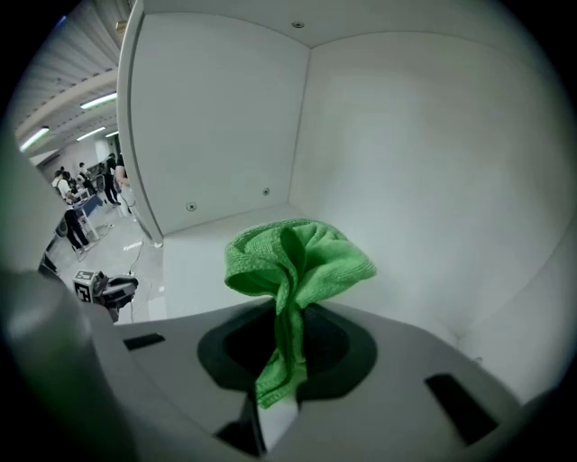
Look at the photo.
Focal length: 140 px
Locate the cloth and estimate the distance from the camera (centimetres). <297, 260>, 10 centimeters
Estimate the camera's range to the spot at pixel <270, 205>. (Unit: centimetres) Roughly is fine. Reply in plain English. It's about 27 centimeters away.
Find a white shelf board. Give the pixel, then the depth in centimetres. <203, 249>, 17 centimeters
Let me check the distance from the spot at pixel <231, 133> to the spot at pixel <352, 116>. (Unit: centimetres) Roughly is fine. Reply in plain English. I get 16 centimeters.
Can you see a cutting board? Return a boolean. False
